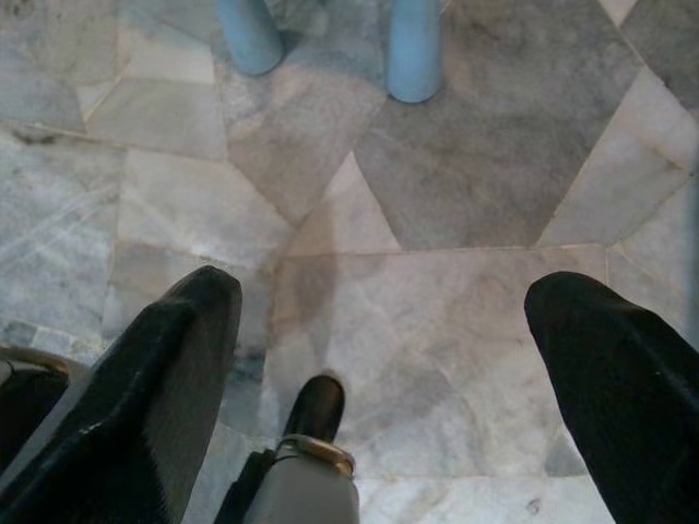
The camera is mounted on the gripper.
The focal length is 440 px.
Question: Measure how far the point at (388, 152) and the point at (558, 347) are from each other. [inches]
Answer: 24.8

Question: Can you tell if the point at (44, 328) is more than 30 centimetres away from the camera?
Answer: Yes

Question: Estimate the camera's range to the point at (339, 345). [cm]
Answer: 65.3

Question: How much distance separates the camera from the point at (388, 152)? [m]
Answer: 0.693

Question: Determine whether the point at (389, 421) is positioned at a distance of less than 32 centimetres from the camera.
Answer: No

